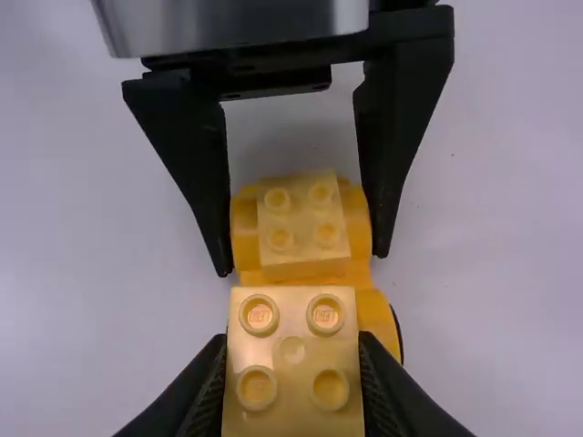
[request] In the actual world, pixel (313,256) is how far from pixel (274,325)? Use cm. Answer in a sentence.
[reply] In the real scene, pixel (313,256) and pixel (274,325) are separated by 4.2 cm, point to point.
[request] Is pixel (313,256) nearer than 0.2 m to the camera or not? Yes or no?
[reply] Yes
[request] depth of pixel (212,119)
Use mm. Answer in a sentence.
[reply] Looking through the camera, pixel (212,119) is about 136 mm away.
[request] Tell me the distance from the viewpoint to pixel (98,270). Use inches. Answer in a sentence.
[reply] From the lens, pixel (98,270) is about 6.4 in away.
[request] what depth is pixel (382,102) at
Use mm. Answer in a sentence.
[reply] Pixel (382,102) has a depth from the camera of 122 mm.
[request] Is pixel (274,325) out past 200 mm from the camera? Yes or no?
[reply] No
